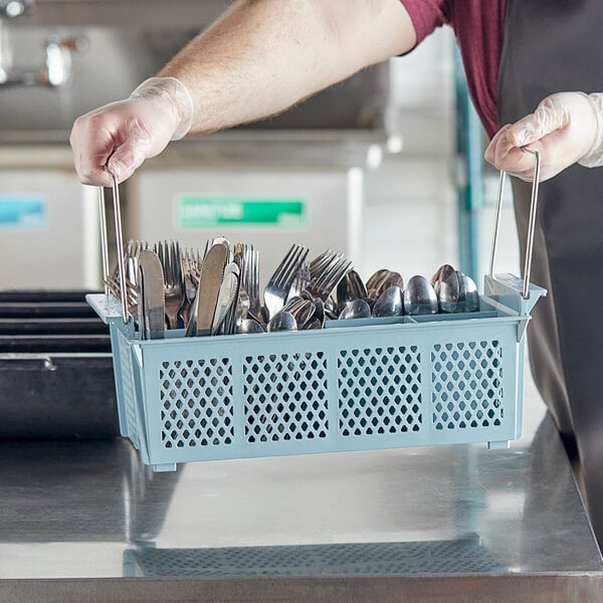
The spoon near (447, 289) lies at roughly 1.70 m from the camera.
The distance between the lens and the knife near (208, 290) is 1.56 m.
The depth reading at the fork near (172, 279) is 1.73 m.
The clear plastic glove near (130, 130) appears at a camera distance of 1.80 m.
